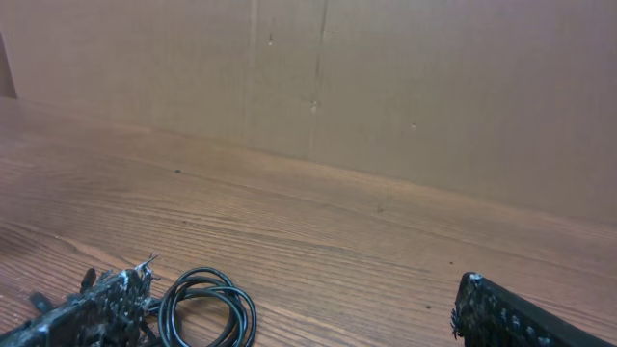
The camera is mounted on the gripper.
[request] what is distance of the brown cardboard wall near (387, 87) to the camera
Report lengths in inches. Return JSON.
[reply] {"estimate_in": 22.4}
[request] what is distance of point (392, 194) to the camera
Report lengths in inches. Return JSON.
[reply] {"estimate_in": 22.0}
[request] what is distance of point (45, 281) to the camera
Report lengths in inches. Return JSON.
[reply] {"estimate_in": 12.3}
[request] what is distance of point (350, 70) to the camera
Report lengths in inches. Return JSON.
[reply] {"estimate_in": 22.7}
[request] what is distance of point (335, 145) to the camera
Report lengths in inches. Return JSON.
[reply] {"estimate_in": 25.0}
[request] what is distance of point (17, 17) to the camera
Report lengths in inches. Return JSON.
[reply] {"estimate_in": 29.4}
